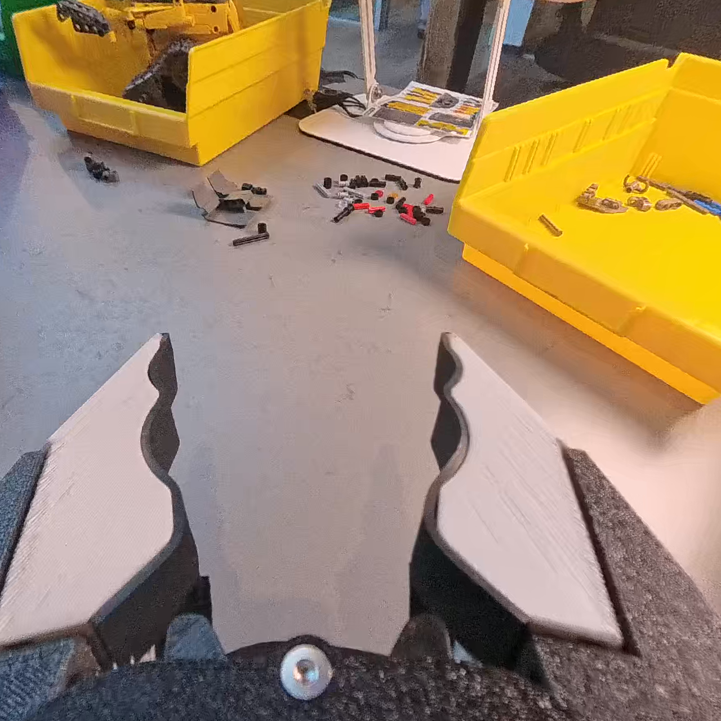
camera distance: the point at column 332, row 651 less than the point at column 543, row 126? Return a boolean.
True
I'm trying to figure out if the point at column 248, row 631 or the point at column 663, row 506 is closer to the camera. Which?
The point at column 248, row 631
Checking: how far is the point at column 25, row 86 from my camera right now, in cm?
About 56.8 cm
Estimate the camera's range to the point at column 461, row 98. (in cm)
About 65.2 cm
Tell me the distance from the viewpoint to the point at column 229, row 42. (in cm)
About 41.6 cm
